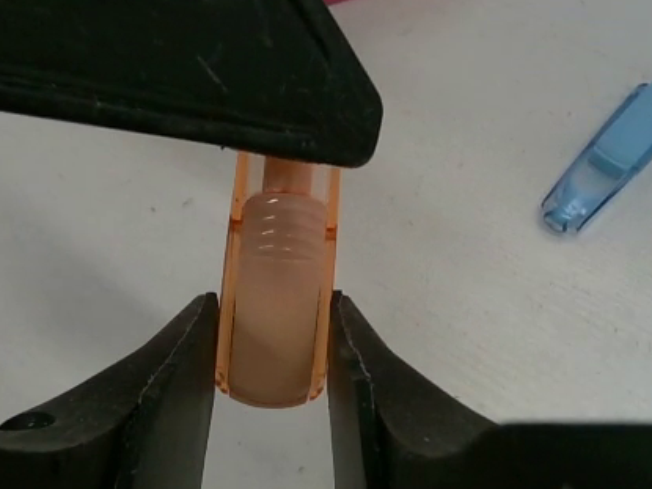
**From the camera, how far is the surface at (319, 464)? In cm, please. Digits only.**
26.0

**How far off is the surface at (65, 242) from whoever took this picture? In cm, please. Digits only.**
32.4

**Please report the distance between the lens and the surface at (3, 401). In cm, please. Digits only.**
29.4

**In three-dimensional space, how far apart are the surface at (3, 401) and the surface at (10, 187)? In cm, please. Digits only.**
12.3

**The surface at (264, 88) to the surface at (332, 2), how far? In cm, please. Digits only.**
28.2

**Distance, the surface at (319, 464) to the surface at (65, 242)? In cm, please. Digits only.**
17.8

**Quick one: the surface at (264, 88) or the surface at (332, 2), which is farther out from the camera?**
surface at (332, 2)

